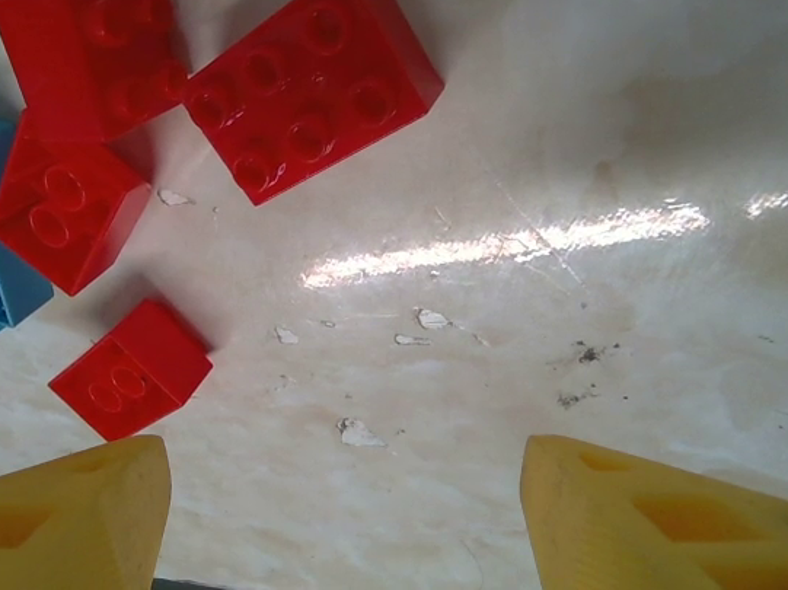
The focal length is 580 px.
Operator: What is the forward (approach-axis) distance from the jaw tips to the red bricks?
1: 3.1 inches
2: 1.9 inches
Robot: 2
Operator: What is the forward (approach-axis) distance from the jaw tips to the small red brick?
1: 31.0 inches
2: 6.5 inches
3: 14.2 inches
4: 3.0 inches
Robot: 4
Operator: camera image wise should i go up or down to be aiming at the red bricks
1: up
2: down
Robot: 1
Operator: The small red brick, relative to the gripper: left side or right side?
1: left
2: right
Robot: 1
